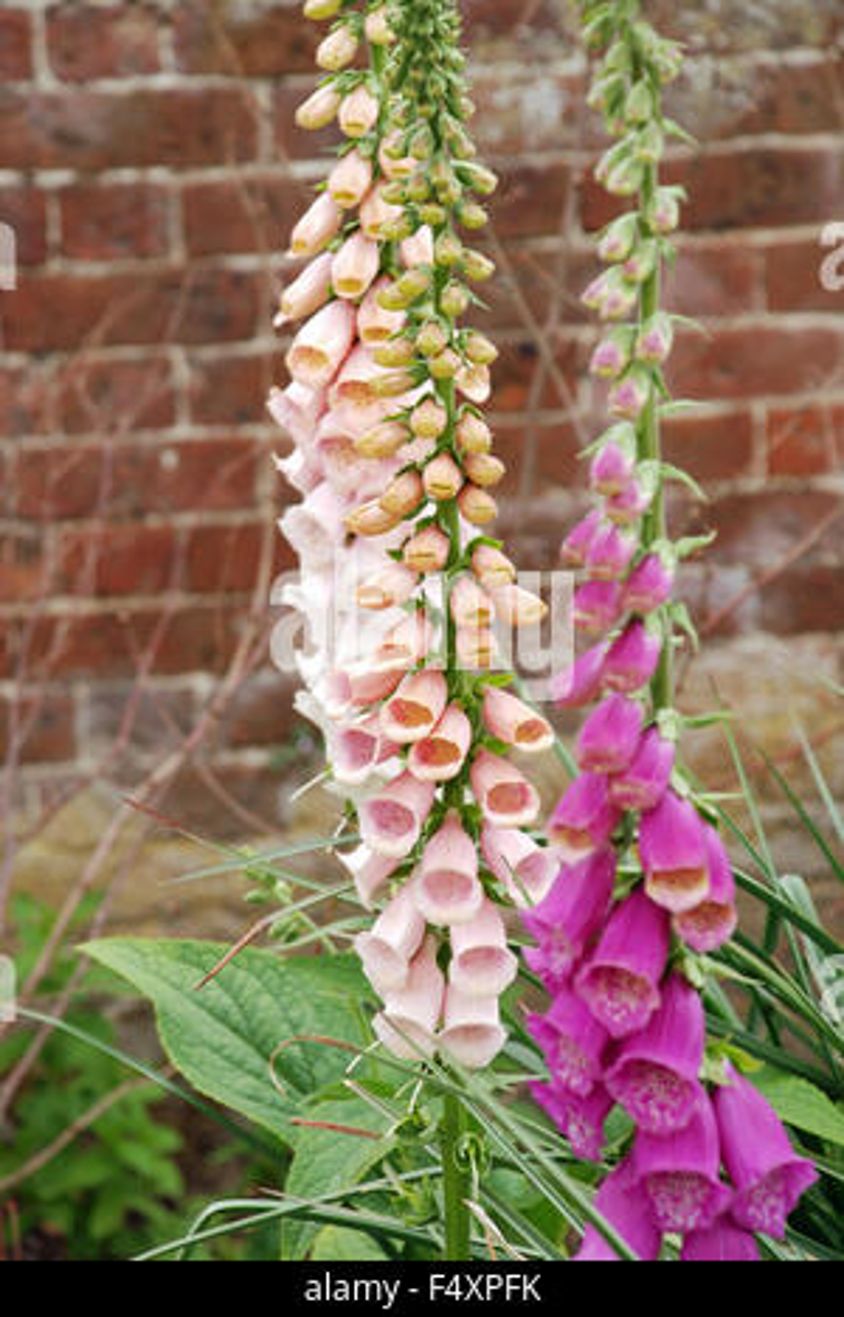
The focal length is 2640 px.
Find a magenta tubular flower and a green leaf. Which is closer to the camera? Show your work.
Magenta tubular flower: at (758, 1158), depth ≈ 71.2 cm
Green leaf: at (246, 1020), depth ≈ 97.9 cm
Compare the depths: 71.2 < 97.9
Closer: magenta tubular flower
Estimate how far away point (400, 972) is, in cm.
80.8
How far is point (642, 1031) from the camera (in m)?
0.712
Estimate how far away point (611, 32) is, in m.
0.690
